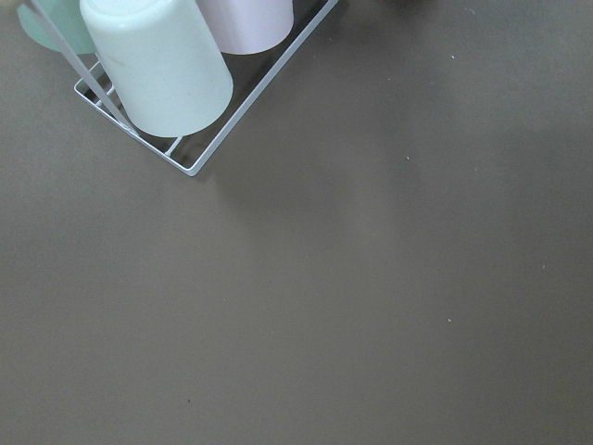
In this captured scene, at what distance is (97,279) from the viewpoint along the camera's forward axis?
1.173 feet

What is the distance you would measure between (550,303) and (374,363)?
154 millimetres

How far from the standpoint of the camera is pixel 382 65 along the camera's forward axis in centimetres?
40.5

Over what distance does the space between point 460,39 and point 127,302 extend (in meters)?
0.39

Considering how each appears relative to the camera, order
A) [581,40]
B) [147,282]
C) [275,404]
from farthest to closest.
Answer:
[581,40] > [147,282] > [275,404]

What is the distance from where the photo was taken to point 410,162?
38.2 centimetres

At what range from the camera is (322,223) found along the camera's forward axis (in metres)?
0.37

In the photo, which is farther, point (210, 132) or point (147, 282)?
point (210, 132)

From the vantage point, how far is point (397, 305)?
0.35 meters

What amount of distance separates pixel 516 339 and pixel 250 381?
21.5cm

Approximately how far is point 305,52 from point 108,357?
318mm

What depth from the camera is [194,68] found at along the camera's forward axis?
0.858 ft

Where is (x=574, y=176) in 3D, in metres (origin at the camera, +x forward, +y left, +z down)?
(0.379, -0.245, -0.043)

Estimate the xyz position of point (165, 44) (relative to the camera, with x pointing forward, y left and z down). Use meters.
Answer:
(0.240, 0.073, -0.101)

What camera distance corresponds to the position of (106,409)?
334 millimetres

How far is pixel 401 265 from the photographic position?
1.183 feet

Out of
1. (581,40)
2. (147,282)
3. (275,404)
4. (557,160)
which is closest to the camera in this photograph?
(275,404)

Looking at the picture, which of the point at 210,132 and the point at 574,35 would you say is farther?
the point at 574,35

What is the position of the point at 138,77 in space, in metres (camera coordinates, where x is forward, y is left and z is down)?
(0.253, 0.093, -0.087)

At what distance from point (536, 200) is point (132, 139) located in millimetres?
361

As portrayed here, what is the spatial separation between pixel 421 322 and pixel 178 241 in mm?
212

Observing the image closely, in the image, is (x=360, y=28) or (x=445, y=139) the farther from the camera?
(x=360, y=28)

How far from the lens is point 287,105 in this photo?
395 mm
